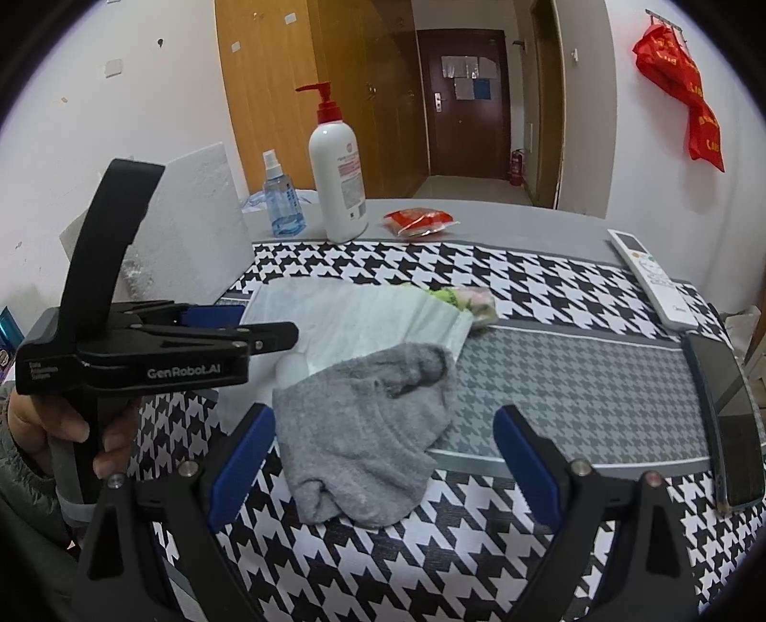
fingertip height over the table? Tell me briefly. The drop is 0.035 metres.
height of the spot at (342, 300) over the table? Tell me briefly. It's 0.033 metres up.
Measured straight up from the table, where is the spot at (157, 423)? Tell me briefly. It's 0.000 metres up.
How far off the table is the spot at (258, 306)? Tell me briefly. It's 0.039 metres up.
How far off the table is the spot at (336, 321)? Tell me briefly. Its height is 0.024 metres.
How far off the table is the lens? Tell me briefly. The camera is at 0.147 metres.
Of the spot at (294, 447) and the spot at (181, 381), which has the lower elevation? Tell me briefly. It's the spot at (294, 447).
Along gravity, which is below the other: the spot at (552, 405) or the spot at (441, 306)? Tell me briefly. The spot at (552, 405) is lower.
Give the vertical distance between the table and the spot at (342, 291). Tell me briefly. Its height is 0.037 metres.
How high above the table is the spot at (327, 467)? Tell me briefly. It's 0.026 metres up.
